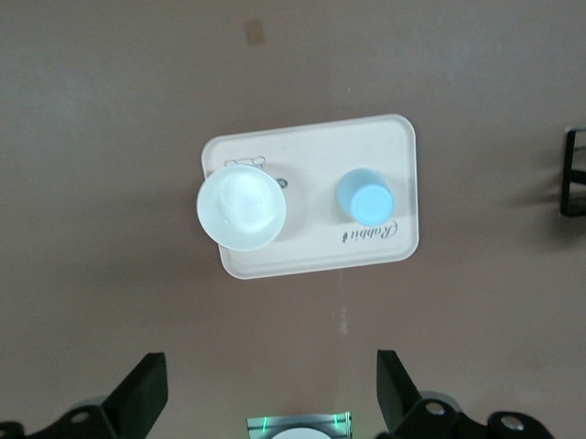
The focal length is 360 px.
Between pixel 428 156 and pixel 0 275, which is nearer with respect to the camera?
pixel 428 156

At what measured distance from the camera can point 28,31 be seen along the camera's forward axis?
466mm

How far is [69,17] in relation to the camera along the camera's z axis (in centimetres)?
46.2

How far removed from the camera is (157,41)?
1.545 ft

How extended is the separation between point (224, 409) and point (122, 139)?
0.494 m

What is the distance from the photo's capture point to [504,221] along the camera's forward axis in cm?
54.8

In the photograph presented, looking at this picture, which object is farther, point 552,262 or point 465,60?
point 552,262

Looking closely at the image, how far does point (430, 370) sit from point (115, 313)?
550 mm

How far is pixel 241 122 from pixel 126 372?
18.71 inches

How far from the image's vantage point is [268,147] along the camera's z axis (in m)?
0.511

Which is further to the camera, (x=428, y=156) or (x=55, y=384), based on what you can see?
(x=55, y=384)

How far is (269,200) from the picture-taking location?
51.1cm

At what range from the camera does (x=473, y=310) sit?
59.1 cm

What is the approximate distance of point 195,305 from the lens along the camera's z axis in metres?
0.583

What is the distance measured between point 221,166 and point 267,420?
18.46 inches

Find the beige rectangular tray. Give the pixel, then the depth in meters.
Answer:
[311,146], 0.511 meters

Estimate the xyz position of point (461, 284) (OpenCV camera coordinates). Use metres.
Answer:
(0.271, 0.101, 0.578)

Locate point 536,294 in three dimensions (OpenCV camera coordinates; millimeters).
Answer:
(399, 119, 584)
